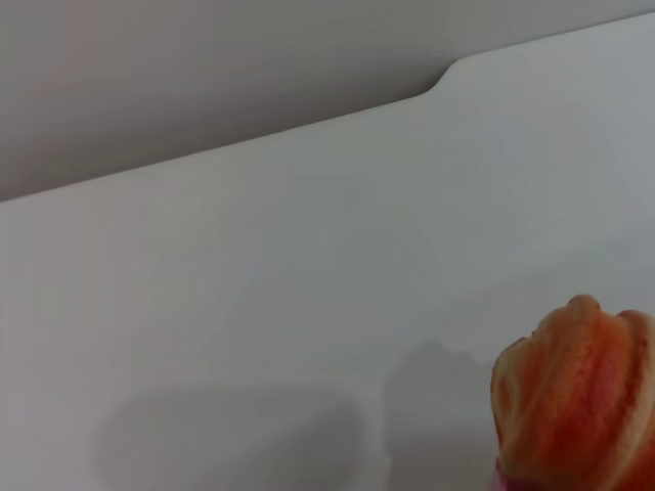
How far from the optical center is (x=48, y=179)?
0.346m

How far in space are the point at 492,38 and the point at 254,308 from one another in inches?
10.88

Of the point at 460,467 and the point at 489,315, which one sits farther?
the point at 489,315

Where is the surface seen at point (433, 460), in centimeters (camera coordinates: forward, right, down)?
(25.6, 4.6, 8.7)

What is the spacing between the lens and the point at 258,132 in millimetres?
398

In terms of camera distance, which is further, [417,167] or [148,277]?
[417,167]

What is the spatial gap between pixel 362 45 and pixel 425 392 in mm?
218

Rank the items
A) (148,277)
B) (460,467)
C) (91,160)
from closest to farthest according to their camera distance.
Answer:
(460,467) < (148,277) < (91,160)

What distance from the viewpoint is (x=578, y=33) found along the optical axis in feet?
1.578

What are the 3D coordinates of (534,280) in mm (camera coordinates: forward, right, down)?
(321, 110, 17)

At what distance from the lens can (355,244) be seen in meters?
0.323

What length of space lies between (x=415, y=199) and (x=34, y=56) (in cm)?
20.3

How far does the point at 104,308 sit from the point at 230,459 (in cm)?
9.1

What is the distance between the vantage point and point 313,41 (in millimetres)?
362

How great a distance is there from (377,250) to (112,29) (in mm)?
167

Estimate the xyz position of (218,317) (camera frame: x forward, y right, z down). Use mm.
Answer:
(286, -47, 32)

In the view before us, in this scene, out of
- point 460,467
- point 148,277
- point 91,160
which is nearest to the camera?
point 460,467

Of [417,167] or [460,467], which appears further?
[417,167]

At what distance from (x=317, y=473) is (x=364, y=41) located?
0.255m

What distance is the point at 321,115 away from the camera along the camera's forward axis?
0.414 metres

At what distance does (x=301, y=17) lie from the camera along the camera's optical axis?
1.128 feet

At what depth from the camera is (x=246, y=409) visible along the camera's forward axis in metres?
0.260

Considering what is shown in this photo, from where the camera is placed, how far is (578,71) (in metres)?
0.449
